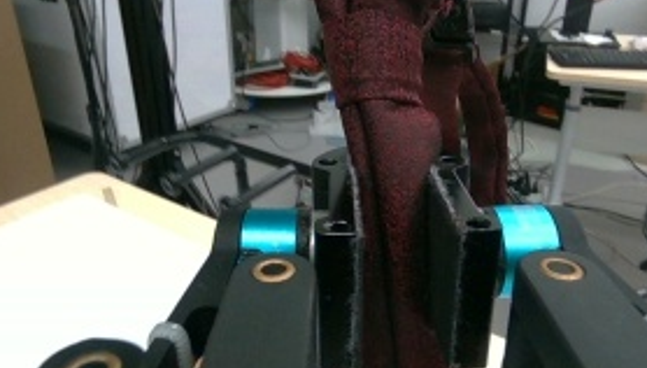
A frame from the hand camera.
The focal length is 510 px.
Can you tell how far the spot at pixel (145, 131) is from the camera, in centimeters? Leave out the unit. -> 144.4
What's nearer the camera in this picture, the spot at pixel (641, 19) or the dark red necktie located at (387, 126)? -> dark red necktie located at (387, 126)
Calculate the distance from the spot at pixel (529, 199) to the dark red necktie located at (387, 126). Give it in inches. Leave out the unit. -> 77.2
